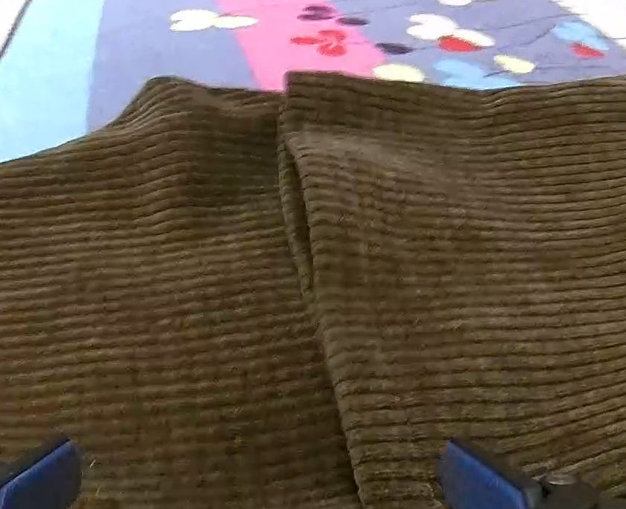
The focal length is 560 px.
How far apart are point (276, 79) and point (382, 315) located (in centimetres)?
23.6

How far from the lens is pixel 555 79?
415 millimetres

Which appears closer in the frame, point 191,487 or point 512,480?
point 512,480

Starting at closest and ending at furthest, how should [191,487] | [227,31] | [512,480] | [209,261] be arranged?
[512,480] < [191,487] < [209,261] < [227,31]

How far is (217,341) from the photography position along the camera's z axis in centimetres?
20.7

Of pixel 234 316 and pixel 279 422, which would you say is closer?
pixel 279 422

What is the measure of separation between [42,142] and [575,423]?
0.336 m

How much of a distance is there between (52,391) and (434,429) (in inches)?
5.42

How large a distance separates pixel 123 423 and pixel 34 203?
0.131 m

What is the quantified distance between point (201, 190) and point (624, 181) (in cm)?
22.4

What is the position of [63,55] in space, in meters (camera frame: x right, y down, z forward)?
(-0.211, -0.178, 0.423)

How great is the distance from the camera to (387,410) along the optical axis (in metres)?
0.177

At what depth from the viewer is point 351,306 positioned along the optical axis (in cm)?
19.9

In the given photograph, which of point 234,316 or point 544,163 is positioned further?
point 544,163

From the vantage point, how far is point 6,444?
165mm

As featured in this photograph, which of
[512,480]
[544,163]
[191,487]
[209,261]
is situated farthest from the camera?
[544,163]

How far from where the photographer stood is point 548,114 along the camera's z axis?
0.932ft

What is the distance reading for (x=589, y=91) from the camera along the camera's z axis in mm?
291

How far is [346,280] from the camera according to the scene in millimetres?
205

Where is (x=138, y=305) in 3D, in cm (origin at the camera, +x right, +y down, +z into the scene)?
(-7.0, 2.0, 21.4)

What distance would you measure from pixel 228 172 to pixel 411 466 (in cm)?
16.6

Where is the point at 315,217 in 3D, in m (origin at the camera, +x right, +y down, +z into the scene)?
(0.001, -0.014, 0.215)

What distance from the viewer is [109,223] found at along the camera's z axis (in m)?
0.248
